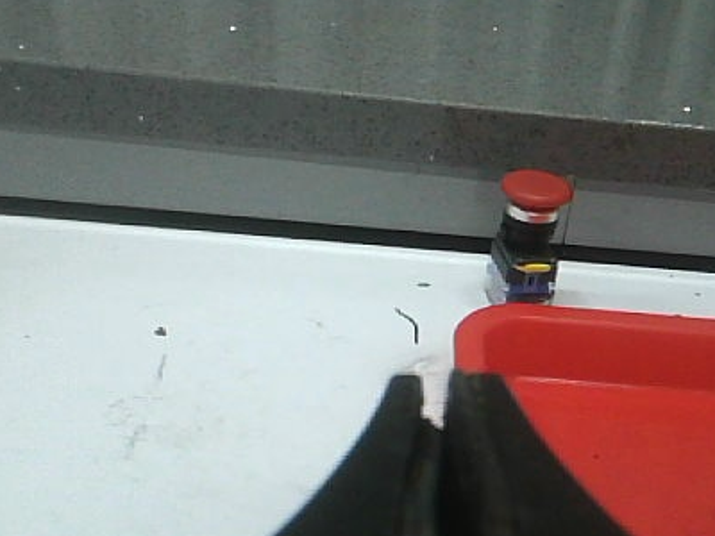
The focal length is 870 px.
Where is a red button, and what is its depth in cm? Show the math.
Location: (533, 188)
Opposite edges: (503, 190), (572, 190)
Size in the image = 572 - 503 = 69 px
Physical size ≈ 3.7 cm
Depth = focal length * physical size / size in the image = 870 * 3.7 / 69 = 46.7 cm
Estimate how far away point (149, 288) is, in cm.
47.2
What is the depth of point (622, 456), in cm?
38.6
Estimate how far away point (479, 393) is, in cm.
11.3
